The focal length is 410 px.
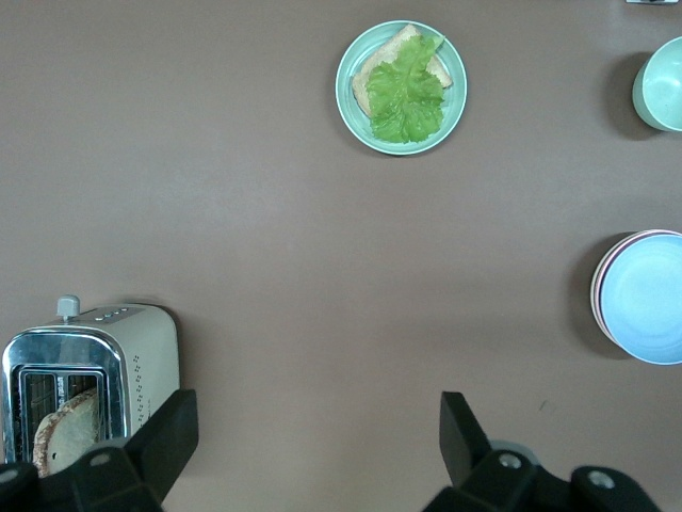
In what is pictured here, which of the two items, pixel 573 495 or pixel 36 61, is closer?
pixel 573 495

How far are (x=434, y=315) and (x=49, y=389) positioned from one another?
542 mm

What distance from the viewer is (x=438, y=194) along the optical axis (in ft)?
2.143

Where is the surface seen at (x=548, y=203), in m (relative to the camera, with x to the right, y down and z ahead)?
(0.325, -0.091, 0.655)

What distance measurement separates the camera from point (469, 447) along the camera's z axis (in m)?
0.115

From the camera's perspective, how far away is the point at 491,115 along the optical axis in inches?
25.46

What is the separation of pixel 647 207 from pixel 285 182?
0.580 m

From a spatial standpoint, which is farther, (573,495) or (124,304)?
(124,304)

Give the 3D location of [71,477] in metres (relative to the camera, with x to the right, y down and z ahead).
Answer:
(-0.066, 0.052, 0.099)

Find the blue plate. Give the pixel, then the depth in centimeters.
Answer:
(646, 301), 65.0 centimeters

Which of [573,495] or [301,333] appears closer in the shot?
[573,495]

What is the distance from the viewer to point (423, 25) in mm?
612

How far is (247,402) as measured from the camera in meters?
0.671

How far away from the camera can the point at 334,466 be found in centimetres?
67.7

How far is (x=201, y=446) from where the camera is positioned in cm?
67.5

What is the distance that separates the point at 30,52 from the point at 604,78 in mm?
899

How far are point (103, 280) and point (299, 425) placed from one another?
0.394 m

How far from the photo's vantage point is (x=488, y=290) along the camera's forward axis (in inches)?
26.06
